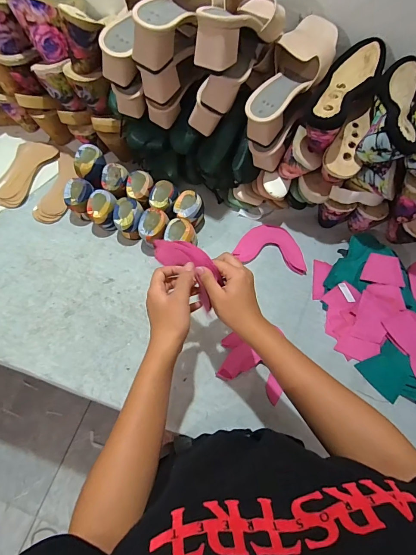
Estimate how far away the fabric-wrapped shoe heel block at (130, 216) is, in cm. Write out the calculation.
Edges: (128, 197), (128, 239)
Physical size ≈ 8.2 cm
Size in pixels = 239 − 197 = 42 px
Focal length ≈ 330 px
Depth = focal length × physical size / size in pixels = 330 × 8.2 / 42 = 64.4 cm
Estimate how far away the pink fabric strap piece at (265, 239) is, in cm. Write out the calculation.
Edges: (232, 252), (306, 267)
Physical size ≈ 15.2 cm
Size in pixels = √((306 − 232)² + (267 − 252)²) = 76 px
Depth = focal length × physical size / size in pixels = 330 × 15.2 / 76 = 66.0 cm
